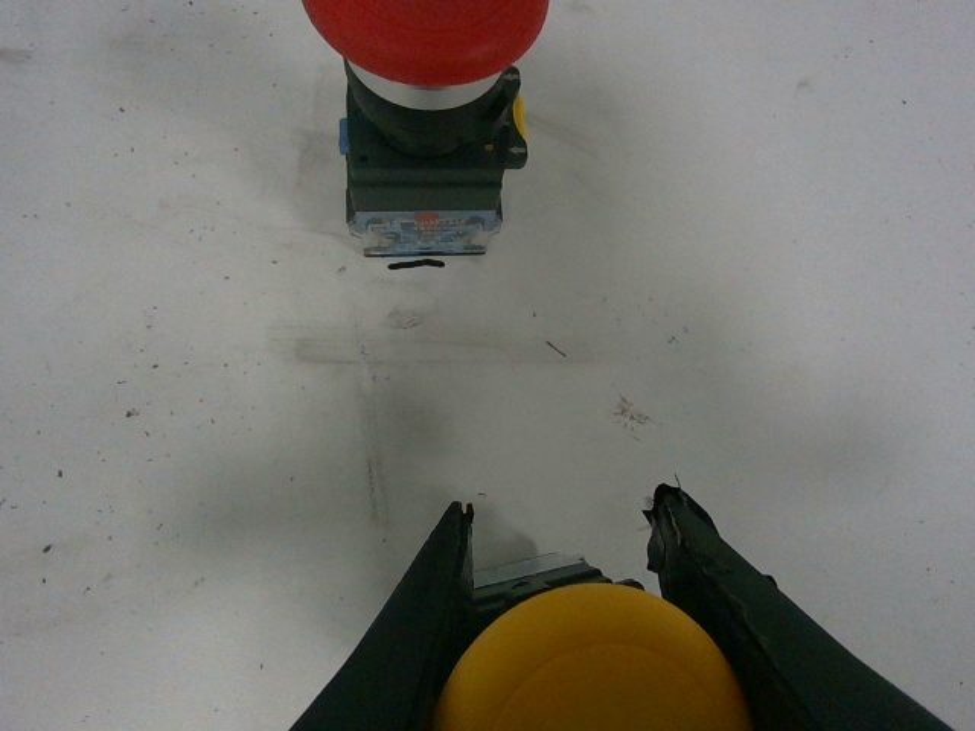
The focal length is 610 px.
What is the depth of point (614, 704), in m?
0.066
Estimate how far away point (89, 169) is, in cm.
15.3
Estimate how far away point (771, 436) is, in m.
0.159
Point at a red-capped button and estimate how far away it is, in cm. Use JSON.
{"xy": [424, 92], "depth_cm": 9.7}
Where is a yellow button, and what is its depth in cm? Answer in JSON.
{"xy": [594, 663], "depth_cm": 6.8}
